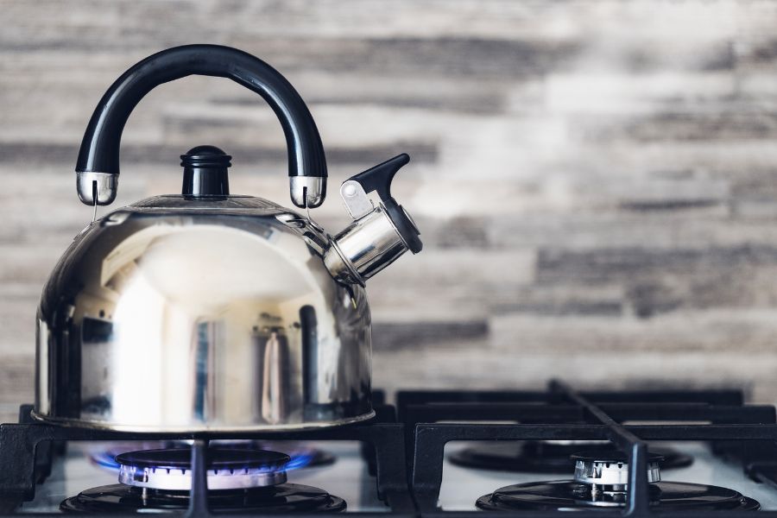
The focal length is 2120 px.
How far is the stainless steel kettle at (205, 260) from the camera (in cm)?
126.0
